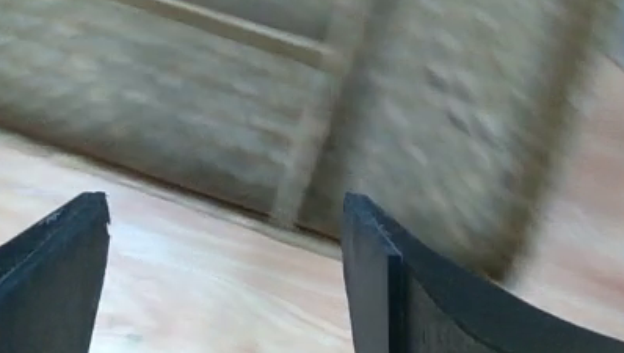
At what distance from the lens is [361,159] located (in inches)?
13.58

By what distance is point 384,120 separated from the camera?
1.129 ft

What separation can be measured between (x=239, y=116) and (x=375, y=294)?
0.245m

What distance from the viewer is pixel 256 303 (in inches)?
13.83

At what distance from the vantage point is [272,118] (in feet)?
1.137

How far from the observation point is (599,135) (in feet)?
1.124

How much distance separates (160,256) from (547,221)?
0.642ft

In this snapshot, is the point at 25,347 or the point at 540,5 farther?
the point at 540,5

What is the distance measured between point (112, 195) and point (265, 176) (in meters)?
0.083

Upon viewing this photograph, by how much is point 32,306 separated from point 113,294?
268 mm

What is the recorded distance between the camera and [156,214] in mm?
352

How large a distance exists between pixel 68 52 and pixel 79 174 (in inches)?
2.61

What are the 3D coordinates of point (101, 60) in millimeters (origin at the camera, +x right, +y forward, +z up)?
(-113, 349, 62)

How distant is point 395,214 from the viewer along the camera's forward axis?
346mm

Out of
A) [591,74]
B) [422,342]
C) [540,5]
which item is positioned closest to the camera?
[422,342]

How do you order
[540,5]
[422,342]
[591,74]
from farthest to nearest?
[540,5]
[591,74]
[422,342]

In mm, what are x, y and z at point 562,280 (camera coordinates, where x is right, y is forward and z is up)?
(121, 345, -49)

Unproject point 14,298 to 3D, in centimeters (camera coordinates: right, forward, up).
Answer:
(-4.1, 9.0, -1.7)

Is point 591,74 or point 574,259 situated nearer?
point 591,74

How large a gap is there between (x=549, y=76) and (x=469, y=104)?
0.041 metres

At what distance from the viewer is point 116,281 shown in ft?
1.159

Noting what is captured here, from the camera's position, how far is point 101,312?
35.4 centimetres

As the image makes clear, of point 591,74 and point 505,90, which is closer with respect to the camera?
point 591,74
